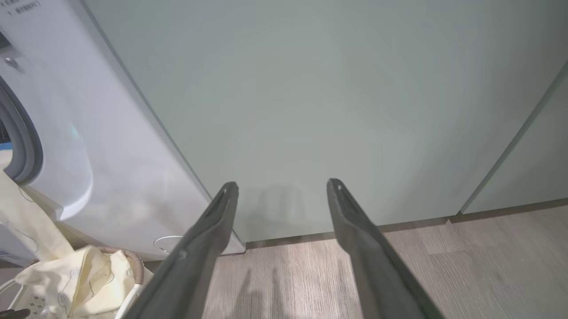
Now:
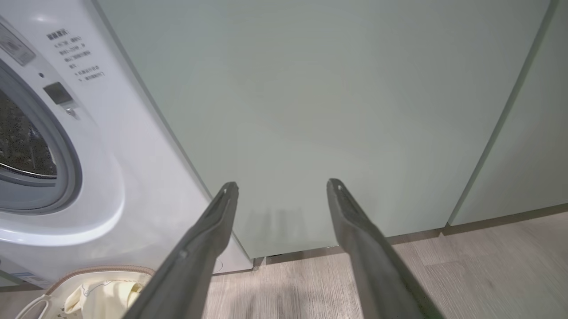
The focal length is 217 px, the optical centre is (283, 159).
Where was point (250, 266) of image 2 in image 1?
[242, 249]
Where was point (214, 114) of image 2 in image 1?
[193, 66]
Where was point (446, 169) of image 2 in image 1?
[473, 151]
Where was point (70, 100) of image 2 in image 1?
[8, 46]
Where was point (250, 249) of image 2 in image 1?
[242, 231]
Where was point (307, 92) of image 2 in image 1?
[319, 39]
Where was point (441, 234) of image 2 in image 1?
[448, 221]
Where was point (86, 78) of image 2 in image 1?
[17, 10]
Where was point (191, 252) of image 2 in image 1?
on the gripper
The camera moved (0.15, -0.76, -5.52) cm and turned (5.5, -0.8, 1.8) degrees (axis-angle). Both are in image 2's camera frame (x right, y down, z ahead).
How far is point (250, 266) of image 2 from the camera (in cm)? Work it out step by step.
In image 1: (242, 249)
Lens distortion: small
With the camera's turn undone = (242, 249) rotated by (-5.5, 0.8, -1.8) degrees = (247, 276)
Parallax in y = 276 - 266 = 10 px
Pixels from centre = 276 - 159 = 117 px
Depth = (focal length × move down - pixels from centre × move ahead) / parallax = (217 × (-0.76) - 117 × (-5.52)) / 10 = (-164.92 - (-645.84)) / 10 = 480.92 / 10 = 48.1 cm
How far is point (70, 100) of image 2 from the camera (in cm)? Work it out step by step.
In image 1: (8, 46)
Lens distortion: too large to triangulate
Estimated depth ≈ 23.3 cm
